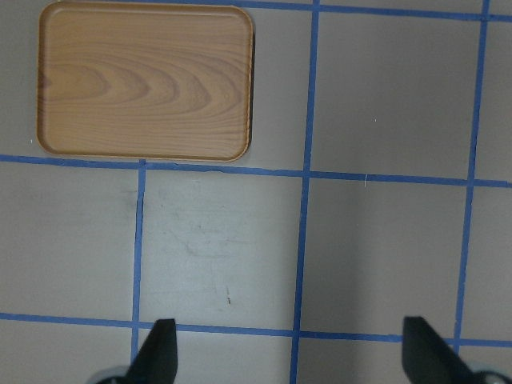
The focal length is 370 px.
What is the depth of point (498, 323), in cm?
55.0
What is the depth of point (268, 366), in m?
0.55
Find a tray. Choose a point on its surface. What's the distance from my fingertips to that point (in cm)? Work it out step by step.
Where the fingertips would meet: pixel (286, 326), depth ≈ 16.0 cm
Tray: pixel (144, 80), depth ≈ 53.5 cm
Forward = object depth − fingertip depth = 53.5 − 16.0 = 37.5 cm
Right of the fingertips ≈ -17.8 cm
Down from the fingertips ≈ -21.9 cm
Total distance = √(forward² + right² + down²) = √(37.5² + (-17.8)² + (-21.9)²) = 46.9 cm
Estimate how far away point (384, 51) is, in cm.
53.3
